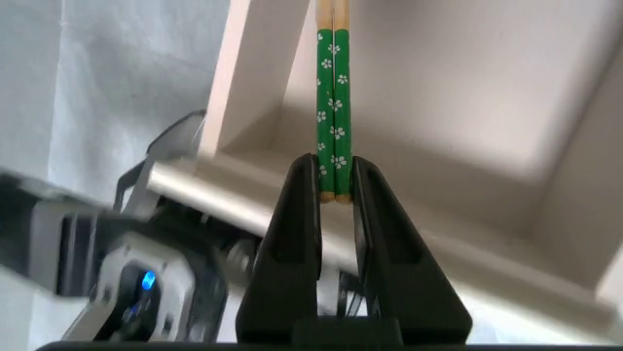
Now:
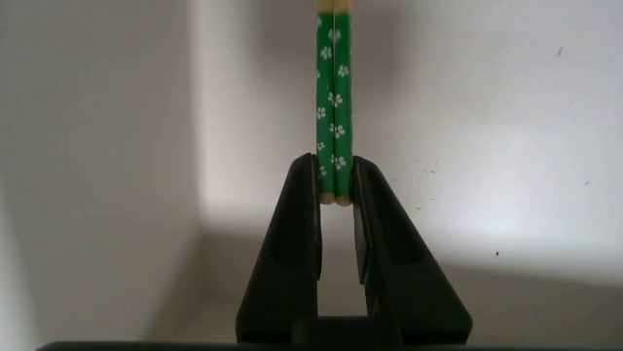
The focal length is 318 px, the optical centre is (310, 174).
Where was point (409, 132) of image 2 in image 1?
[412, 64]
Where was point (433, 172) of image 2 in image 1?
[421, 90]
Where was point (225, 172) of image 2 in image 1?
[302, 69]
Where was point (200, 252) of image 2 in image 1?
[273, 113]
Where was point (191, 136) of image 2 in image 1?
[293, 39]
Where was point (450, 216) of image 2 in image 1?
[425, 120]
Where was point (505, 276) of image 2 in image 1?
[450, 166]
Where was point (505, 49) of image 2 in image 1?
[471, 27]
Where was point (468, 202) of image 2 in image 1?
[437, 113]
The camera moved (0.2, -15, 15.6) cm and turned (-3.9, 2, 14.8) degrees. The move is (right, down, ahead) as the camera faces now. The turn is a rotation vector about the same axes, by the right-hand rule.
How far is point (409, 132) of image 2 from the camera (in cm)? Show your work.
Match in image 1: (412, 64)
Lens distortion: small
Corrected for the turn = (412, 64) rotated by (3.9, -2, -14.8) degrees = (368, 19)
Shift in y = 19 - 132 = -113 px
Pixels from centre = 19 - 174 = -155 px
Depth = (focal length * move down - pixels from centre * move ahead) / shift = (318 * (-15) - (-155) * 15.6) / (-113) = (-4770 - (-2418)) / (-113) = -2352 / (-113) = 20.8 cm
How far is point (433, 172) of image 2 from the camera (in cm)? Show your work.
Match in image 1: (421, 90)
Lens distortion: small
Corrected for the turn = (421, 90) rotated by (3.9, -2, -14.8) degrees = (383, 43)
Shift in y = 43 - 172 = -129 px
Pixels from centre = 43 - 174 = -131 px
Depth = (focal length * move down - pixels from centre * move ahead) / shift = (318 * (-15) - (-131) * 15.6) / (-129) = (-4770 - (-2043.6)) / (-129) = -2726.4 / (-129) = 21.1 cm
